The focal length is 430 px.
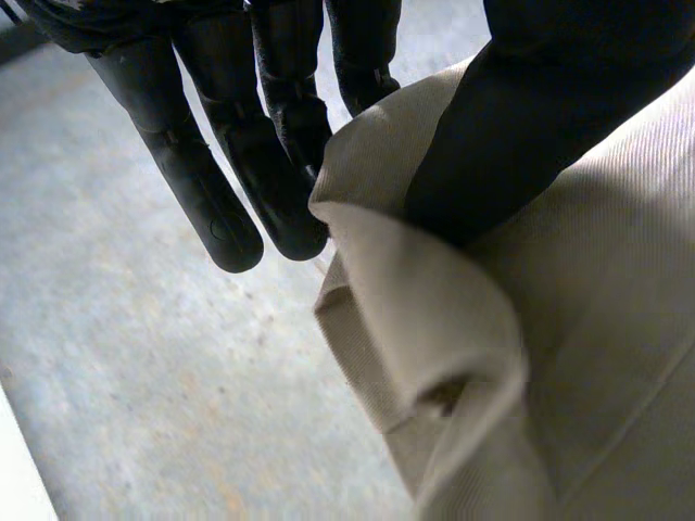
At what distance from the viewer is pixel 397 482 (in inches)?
25.18

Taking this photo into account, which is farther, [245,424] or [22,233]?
[22,233]

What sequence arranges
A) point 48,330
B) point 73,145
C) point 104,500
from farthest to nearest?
point 73,145
point 48,330
point 104,500

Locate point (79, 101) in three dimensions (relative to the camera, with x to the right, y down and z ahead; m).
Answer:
(-0.638, -0.387, 1.003)

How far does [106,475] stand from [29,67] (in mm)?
1008

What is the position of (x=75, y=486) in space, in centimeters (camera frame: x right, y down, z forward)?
(-42.6, 34.8, 65.9)

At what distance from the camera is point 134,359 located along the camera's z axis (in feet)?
2.42

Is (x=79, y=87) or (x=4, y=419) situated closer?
(x=4, y=419)

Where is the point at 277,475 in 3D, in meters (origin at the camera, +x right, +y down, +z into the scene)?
(-0.109, 0.326, 0.651)

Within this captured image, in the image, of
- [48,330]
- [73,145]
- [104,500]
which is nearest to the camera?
[104,500]

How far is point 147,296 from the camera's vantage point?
0.79 metres

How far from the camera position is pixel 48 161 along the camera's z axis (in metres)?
0.93

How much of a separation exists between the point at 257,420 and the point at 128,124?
0.73 meters

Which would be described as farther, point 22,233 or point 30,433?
point 22,233

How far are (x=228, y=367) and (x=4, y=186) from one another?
2.169ft

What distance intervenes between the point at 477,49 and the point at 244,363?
2.912 ft

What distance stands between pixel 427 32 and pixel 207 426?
3.305 ft

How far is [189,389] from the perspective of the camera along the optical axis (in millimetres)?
712

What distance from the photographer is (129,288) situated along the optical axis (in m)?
0.80

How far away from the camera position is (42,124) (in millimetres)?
977

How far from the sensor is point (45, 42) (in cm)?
108.9

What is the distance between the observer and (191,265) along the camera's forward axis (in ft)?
2.65

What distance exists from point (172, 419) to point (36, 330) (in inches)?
12.57
